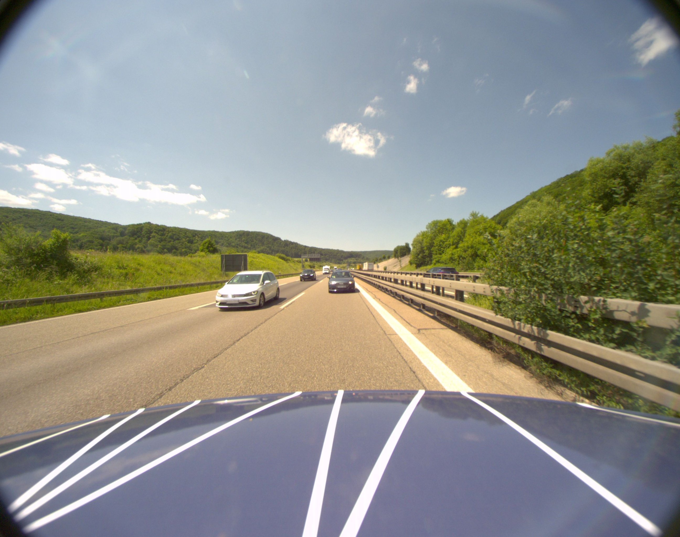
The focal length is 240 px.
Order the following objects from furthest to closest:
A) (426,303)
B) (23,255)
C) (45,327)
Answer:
(23,255) → (45,327) → (426,303)

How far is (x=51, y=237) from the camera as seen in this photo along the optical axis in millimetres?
14460

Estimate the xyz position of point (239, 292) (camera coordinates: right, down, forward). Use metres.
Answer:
(-4.07, 0.84, 9.54)

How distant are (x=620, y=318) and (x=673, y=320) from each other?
1.05ft

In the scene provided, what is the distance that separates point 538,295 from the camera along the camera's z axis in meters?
2.64

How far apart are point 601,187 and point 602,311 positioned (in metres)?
39.0

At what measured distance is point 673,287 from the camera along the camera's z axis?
2024 millimetres

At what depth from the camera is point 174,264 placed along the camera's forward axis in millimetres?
26005

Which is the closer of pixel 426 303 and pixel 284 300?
pixel 426 303

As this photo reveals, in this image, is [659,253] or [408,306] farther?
[408,306]

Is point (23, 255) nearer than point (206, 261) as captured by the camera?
Yes

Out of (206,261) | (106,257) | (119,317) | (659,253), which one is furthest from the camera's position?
(206,261)

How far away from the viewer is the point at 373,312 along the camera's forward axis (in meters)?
8.78

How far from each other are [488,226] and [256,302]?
4763 centimetres

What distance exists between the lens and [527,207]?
2875 cm

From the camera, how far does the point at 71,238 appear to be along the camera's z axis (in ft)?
48.0

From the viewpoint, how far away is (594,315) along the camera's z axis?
7.97ft

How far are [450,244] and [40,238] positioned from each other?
59802 mm

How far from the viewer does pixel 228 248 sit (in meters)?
66.0

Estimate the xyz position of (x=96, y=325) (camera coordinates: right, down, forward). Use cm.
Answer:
(-844, 185, 822)

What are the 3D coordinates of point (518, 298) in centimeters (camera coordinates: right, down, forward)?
(232, 36, 313)

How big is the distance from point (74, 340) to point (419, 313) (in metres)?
9.86

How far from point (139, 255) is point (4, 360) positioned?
83.0ft
